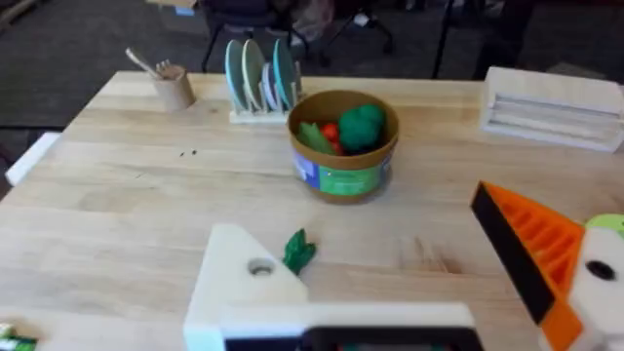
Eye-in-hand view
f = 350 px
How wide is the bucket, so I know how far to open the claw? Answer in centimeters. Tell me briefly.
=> Somewhere near 11.9 centimetres.
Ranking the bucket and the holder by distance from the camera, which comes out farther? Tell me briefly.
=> My answer is the holder.
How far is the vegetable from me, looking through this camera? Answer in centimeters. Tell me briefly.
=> Somewhere near 40.2 centimetres.
